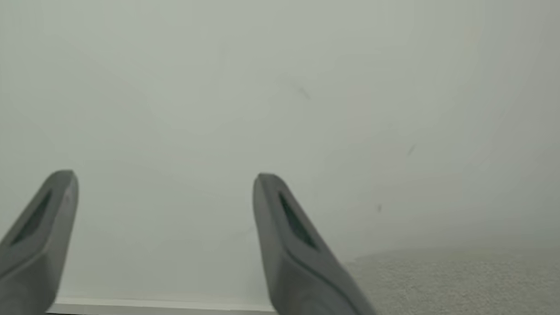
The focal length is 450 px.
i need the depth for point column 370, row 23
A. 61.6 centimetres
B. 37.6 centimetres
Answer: A.
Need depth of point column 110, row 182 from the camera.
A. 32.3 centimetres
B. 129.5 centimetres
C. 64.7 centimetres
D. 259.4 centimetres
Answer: C.
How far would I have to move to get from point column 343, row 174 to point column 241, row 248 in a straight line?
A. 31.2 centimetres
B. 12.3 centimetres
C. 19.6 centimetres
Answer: C.
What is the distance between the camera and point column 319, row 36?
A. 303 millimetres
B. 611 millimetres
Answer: B.
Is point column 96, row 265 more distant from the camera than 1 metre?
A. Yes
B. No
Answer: B.
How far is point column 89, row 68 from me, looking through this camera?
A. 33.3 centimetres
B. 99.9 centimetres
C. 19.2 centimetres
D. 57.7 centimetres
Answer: D.
